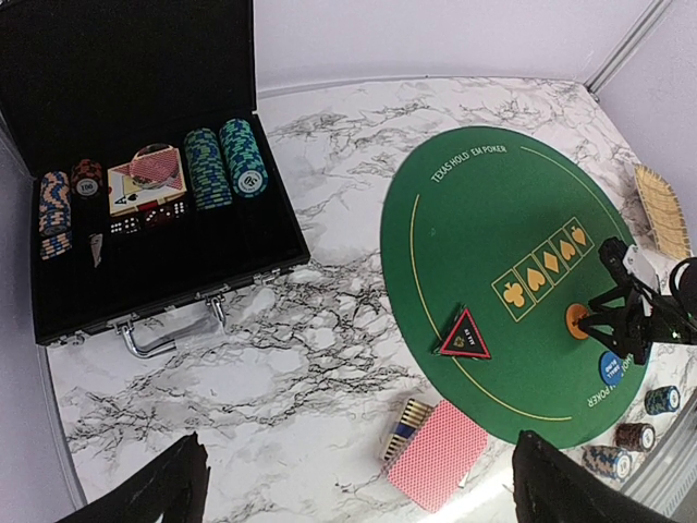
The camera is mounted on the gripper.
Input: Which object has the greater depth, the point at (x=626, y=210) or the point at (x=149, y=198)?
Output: the point at (x=626, y=210)
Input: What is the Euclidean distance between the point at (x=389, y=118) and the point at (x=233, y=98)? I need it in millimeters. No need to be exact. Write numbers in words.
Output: two hundred twenty-three millimetres
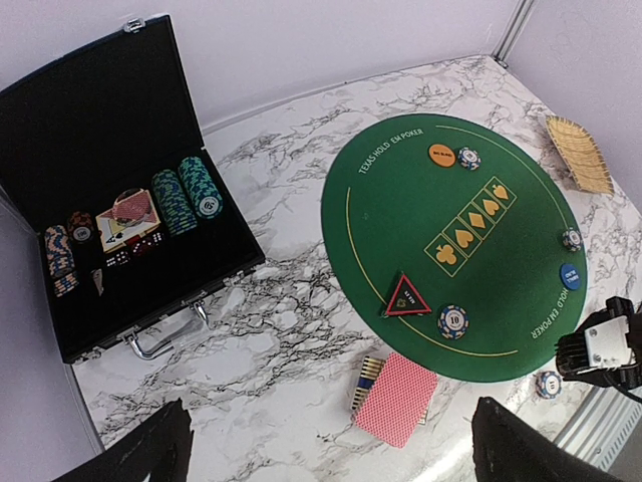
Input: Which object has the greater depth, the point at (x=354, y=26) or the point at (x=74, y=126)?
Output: the point at (x=354, y=26)
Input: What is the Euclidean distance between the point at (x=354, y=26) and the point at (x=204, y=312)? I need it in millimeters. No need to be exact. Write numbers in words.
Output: five hundred thirty-three millimetres
